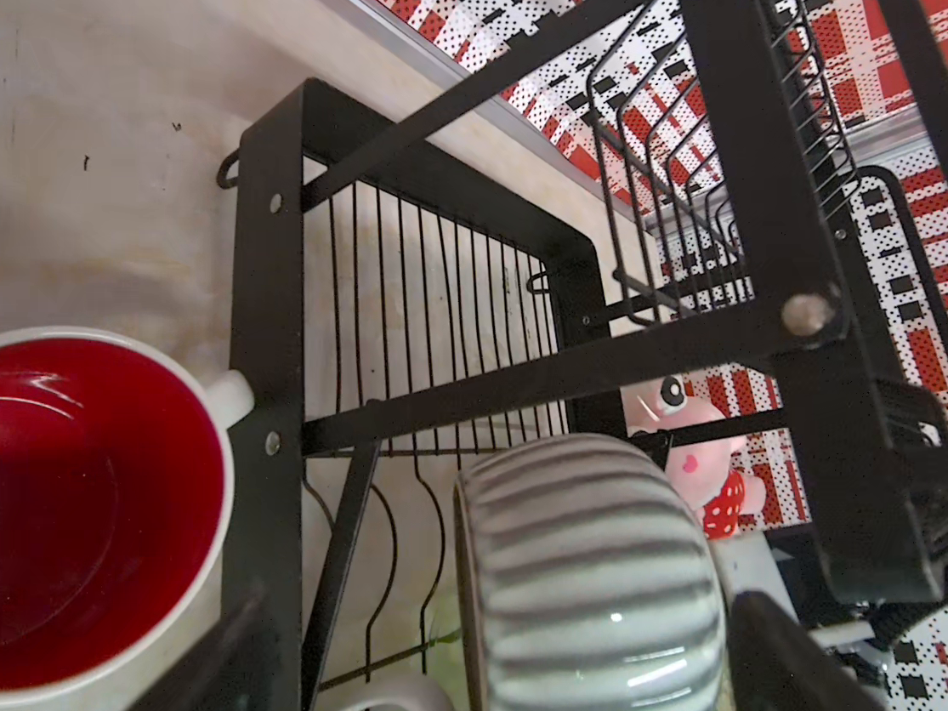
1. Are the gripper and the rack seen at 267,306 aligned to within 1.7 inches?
No.
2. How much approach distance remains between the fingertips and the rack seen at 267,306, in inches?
Depth-wise, along the approach, the rack seen at 267,306 lies in front of the fingers by 5.7 inches.
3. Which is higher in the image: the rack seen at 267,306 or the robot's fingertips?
The rack seen at 267,306 is higher in the image.
